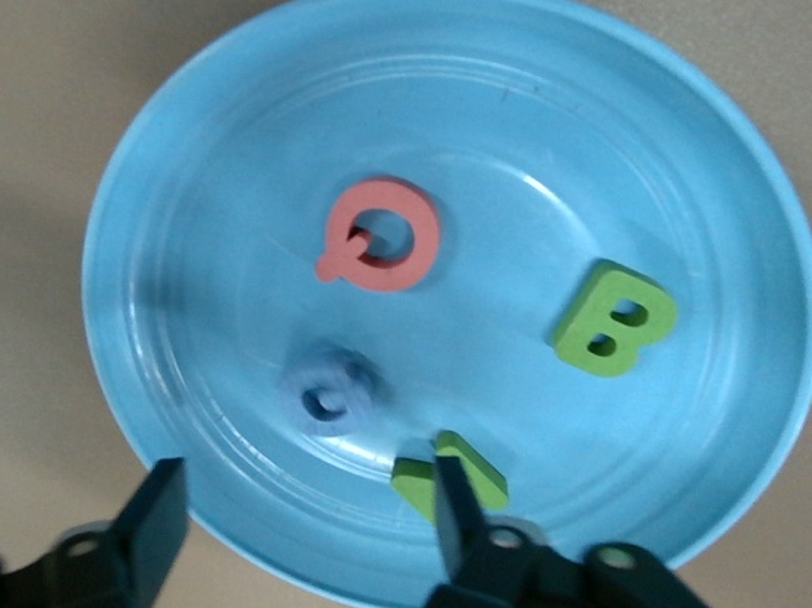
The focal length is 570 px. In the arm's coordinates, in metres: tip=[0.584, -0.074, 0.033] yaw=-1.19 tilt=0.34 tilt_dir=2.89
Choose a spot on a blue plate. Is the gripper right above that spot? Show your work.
Blue plate: at (566, 144)
Where the gripper would land: (330, 419)
Offset right in the picture ≈ 0.063 m
Offset up in the picture ≈ 0.092 m
Picture right, in the arm's axes = (cos(yaw), sin(yaw)) = (cos(-1.19), sin(-1.19)) = (0.372, -0.928)
Picture up, in the arm's axes = (-sin(yaw), cos(yaw)) = (0.928, 0.372)
Move = offset right × picture right + offset up × picture up = 0.063 × (0.372, -0.928) + 0.092 × (0.928, 0.372) = (0.109, -0.024) m
Target = tip + move = (0.584, -0.074) + (0.109, -0.024) = (0.693, -0.098) m
Distance to move = √(0.109² + (-0.024)²) = 0.112 m
Lined up (within 0.02 m)? 0.112 ≥ 0.02, so no
